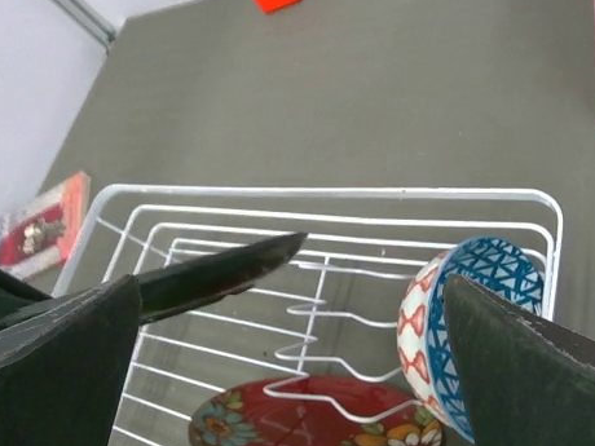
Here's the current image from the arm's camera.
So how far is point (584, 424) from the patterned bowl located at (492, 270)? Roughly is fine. 24 cm
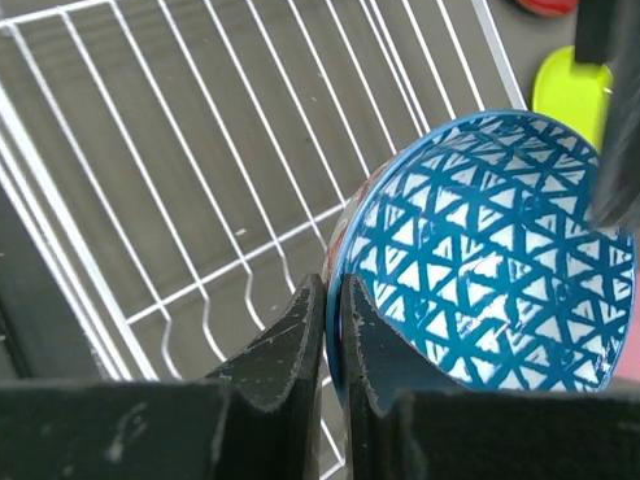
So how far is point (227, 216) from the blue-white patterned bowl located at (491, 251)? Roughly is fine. 22 cm
